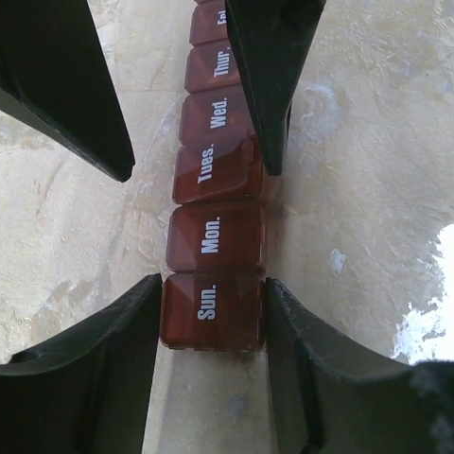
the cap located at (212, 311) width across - 27mm.
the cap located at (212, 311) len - 39mm.
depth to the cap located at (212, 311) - 133mm.
